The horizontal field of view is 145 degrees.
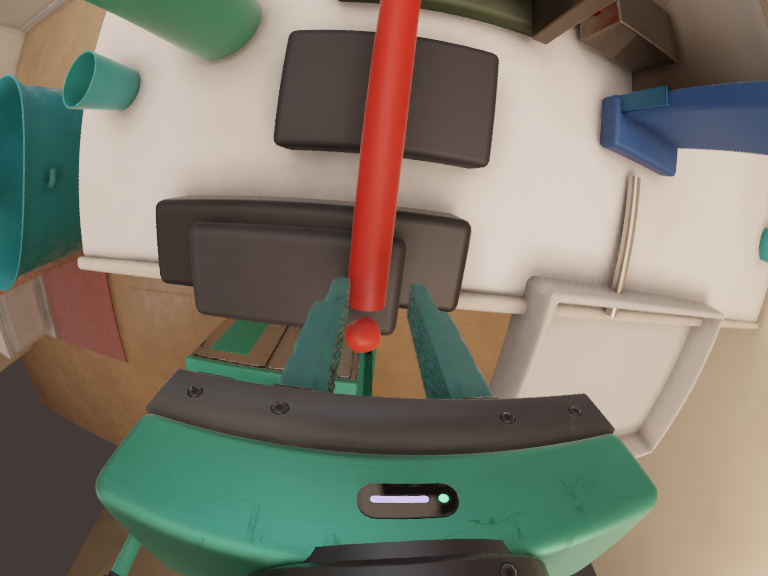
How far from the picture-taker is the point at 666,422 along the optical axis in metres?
0.408

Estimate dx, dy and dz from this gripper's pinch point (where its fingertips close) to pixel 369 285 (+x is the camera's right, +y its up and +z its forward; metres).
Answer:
(-0.007, 0.008, 0.008)

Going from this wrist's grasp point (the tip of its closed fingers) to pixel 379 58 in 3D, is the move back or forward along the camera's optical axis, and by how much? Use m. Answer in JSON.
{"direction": "back", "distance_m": 0.043}

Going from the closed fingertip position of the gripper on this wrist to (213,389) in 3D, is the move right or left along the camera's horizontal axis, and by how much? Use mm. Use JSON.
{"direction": "left", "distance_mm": 41}

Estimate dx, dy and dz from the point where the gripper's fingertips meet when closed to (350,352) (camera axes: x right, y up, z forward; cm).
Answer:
(-7.6, -14.7, 50.0)

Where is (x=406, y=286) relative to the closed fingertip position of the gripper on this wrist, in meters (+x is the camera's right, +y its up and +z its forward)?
(0.024, 0.008, 0.068)

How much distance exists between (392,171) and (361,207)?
0.032m

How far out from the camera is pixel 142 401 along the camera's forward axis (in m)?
1.597

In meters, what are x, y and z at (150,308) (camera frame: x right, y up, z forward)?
(-1.309, -0.115, 1.356)

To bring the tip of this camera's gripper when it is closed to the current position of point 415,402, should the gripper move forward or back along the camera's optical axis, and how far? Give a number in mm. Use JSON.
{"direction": "back", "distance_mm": 132}

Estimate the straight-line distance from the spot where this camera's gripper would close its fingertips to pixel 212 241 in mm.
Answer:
157

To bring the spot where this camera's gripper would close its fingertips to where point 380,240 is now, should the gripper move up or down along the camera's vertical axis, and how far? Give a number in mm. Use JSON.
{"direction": "up", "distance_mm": 39}

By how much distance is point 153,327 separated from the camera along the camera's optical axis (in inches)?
54.96

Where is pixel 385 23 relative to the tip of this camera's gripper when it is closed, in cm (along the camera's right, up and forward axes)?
(0.4, 18.9, -5.4)

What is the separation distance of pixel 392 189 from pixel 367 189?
17mm

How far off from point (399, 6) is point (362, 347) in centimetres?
25.1

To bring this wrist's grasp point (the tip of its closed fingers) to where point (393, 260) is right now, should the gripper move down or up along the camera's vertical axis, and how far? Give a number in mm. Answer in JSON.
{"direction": "up", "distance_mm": 29}

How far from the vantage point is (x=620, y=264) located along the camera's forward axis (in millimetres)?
314

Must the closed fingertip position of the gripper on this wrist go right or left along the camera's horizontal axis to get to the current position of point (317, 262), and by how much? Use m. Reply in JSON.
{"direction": "left", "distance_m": 0.051}

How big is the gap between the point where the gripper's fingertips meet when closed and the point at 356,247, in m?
0.038
